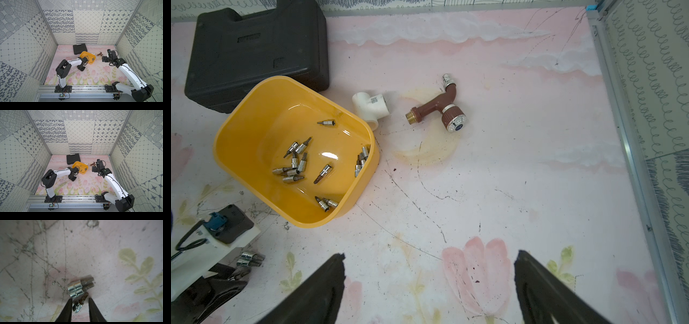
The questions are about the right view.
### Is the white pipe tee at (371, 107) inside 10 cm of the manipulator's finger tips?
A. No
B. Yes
A.

